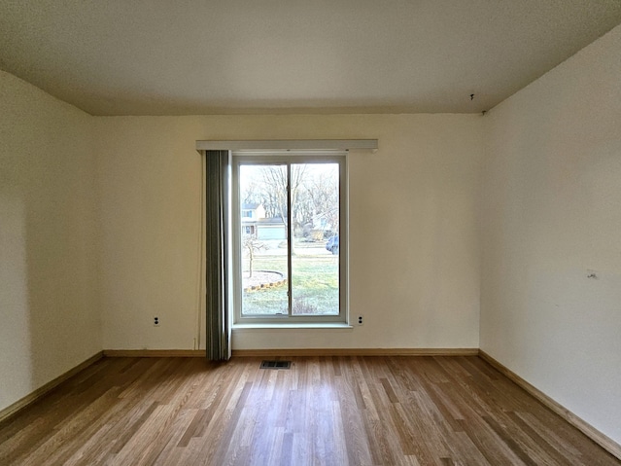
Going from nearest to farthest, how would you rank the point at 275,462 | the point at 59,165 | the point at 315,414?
the point at 275,462, the point at 315,414, the point at 59,165

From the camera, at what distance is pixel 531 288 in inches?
98.8

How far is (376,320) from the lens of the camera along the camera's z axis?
3.25 meters

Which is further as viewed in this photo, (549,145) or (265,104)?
(265,104)

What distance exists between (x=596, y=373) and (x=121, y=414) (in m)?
3.25

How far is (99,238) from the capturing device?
321cm

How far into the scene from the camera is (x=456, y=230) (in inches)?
127

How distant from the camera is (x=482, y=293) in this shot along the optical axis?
3.19 meters

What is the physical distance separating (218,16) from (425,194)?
8.00ft

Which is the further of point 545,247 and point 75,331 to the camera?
point 75,331

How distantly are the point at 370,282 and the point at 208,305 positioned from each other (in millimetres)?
1701

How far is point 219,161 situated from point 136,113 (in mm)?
979

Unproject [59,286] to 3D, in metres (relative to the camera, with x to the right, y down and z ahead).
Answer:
(-2.23, 0.48, 2.71)

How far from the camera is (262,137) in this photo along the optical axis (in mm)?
3206

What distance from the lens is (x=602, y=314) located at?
1910mm

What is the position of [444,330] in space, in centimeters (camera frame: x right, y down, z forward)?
(143, 103, 325)

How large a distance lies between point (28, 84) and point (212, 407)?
2913 mm

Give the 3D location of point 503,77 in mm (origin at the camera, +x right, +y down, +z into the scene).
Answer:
(1516, -1219, 2388)

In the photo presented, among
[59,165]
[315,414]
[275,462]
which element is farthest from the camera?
[59,165]

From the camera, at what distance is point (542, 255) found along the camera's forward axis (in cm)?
238

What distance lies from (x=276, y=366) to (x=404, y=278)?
62.6 inches

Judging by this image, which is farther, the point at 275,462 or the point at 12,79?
the point at 12,79

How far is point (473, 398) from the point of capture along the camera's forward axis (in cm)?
243
